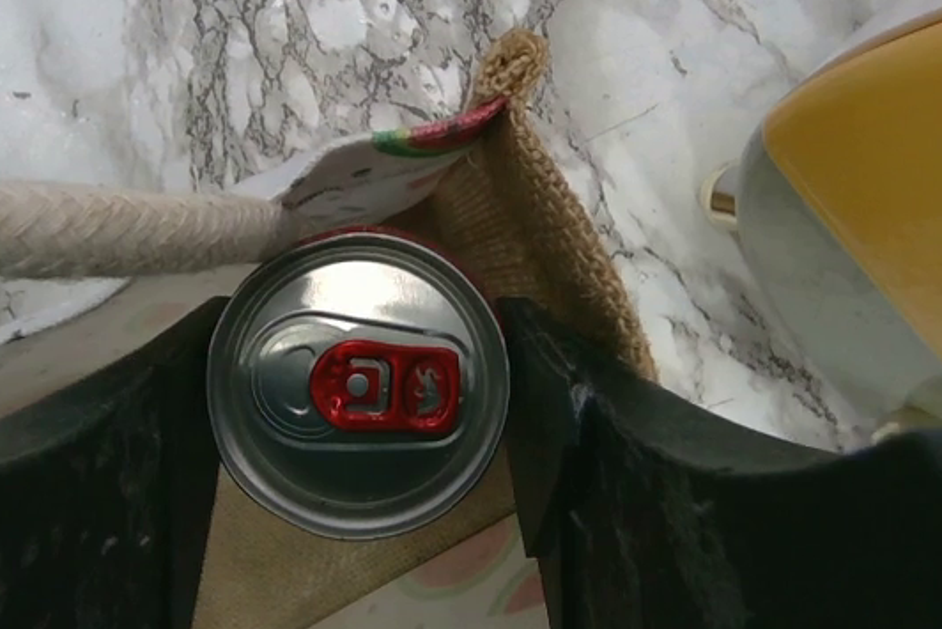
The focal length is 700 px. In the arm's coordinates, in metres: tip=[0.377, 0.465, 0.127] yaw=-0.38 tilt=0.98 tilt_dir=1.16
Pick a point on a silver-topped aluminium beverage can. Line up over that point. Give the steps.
Silver-topped aluminium beverage can: pixel (356, 371)
Going straight down, the gripper lands at: (366, 308)
Gap right in the picture: about -0.003 m
Gap up in the picture: about -0.010 m
Picture right, in the arm's axes = (cos(yaw), sin(yaw)) = (cos(-0.38), sin(-0.38)) = (0.929, -0.371)
Picture up, in the arm's axes = (-sin(yaw), cos(yaw)) = (0.371, 0.929)
Move = gap right * picture right + gap up * picture up = -0.003 * (0.929, -0.371) + (-0.010) * (0.371, 0.929) = (-0.006, -0.008) m
New position = tip + move = (0.377, 0.465) + (-0.006, -0.008) = (0.371, 0.457) m
Length of the move = sqrt((-0.006)^2 + (-0.008)^2) = 0.010 m
Lined up already (within 0.02 m)? 0.010 < 0.02, so yes
